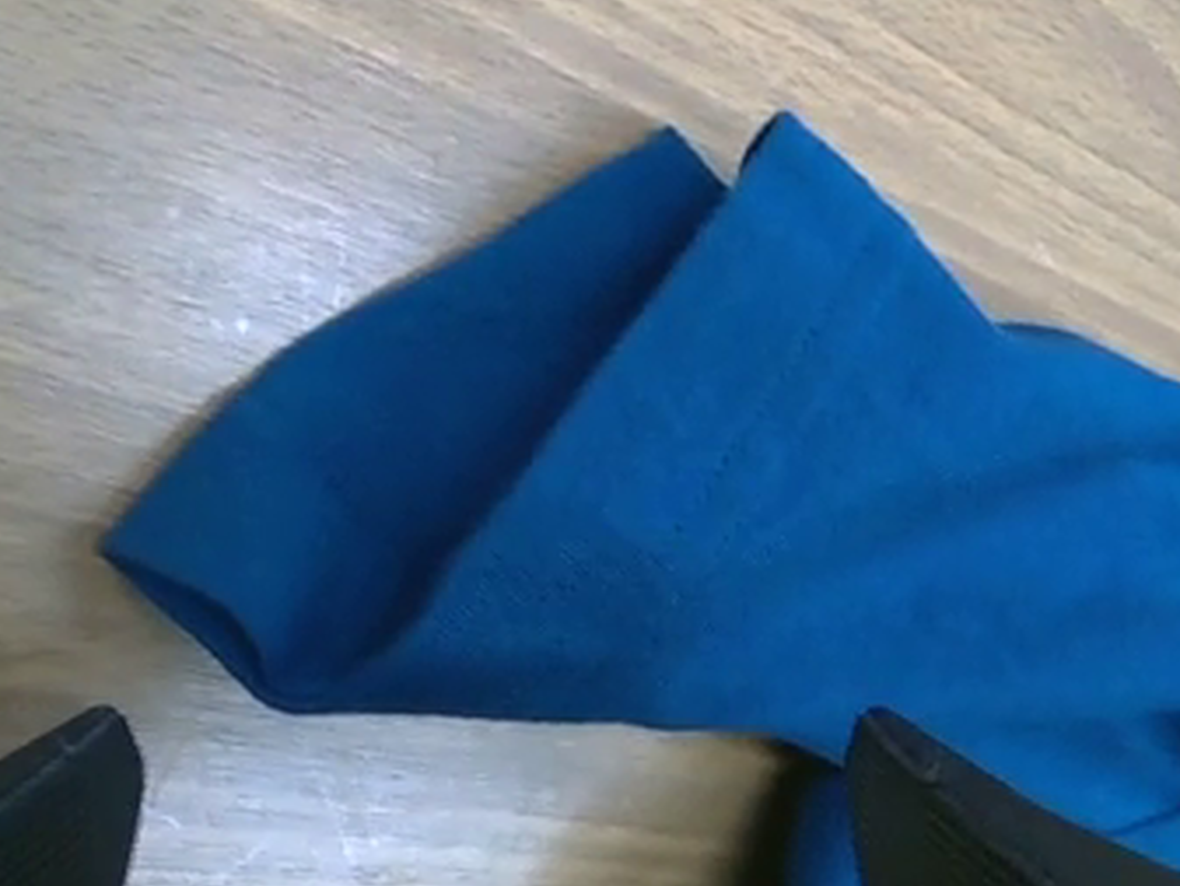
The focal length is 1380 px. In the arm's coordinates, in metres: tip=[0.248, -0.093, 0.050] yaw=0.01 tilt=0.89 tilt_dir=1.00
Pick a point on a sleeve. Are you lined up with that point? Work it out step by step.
Sleeve: pixel (463, 481)
Going straight down, the gripper lands at: (431, 715)
Offset right in the picture: about 0.014 m
Offset up in the picture: about 0.025 m
Picture right, in the arm's axes = (cos(yaw), sin(yaw)) = (cos(0.01), sin(0.01)) = (1.000, 0.010)
Picture up, in the arm's axes = (-sin(yaw), cos(yaw)) = (-0.010, 1.000)
Move = offset right * picture right + offset up * picture up = 0.014 * (1.000, 0.010) + 0.025 * (-0.010, 1.000) = (0.014, 0.025) m
Goal = tip + move = (0.248, -0.093) + (0.014, 0.025) = (0.262, -0.068) m
Length of the move = sqrt(0.014^2 + 0.025^2) = 0.029 m
Lined up (within 0.02 m)? 0.029 >= 0.02, so no
